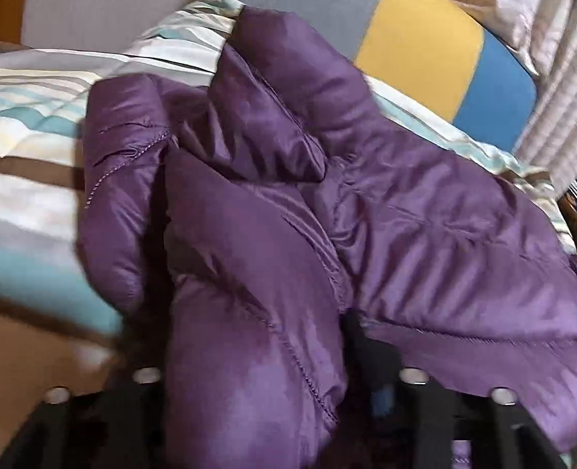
Query: Camera distance of the spot at (62,376)?
Result: 8.9 centimeters
Query: Need the closer of the spot at (504,101) and the spot at (137,347) to the camera.
Result: The spot at (137,347)
Query: Of the spot at (141,410) and the spot at (501,136), which sits deeper in the scene?
Result: The spot at (501,136)
Query: What is the direct line distance between the spot at (141,410) and the spot at (137,347)?
Result: 5.7 centimeters
Query: From the camera, how far is the spot at (198,351)?
Result: 7.9 centimeters
